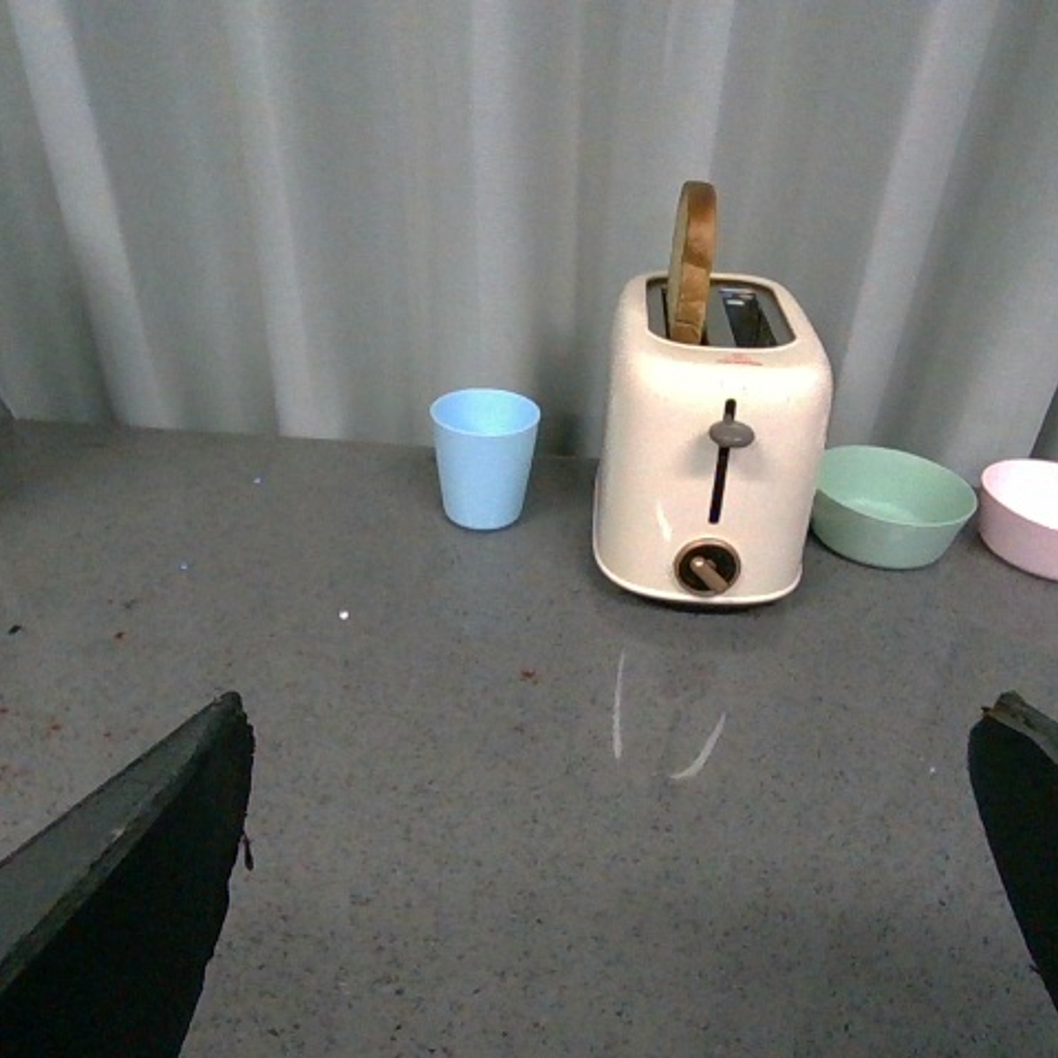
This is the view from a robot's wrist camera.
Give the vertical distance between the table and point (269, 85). about 11.3 inches
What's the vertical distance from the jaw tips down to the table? about 10.1 inches
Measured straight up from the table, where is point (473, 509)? about 0.9 inches
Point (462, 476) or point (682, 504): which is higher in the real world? point (682, 504)
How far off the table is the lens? about 12.8 inches
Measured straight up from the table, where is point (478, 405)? about 3.1 inches
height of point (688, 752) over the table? about 0.0 inches
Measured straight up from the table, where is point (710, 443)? about 5.0 inches
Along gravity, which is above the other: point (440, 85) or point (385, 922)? point (440, 85)
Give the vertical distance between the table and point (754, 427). about 5.5 inches
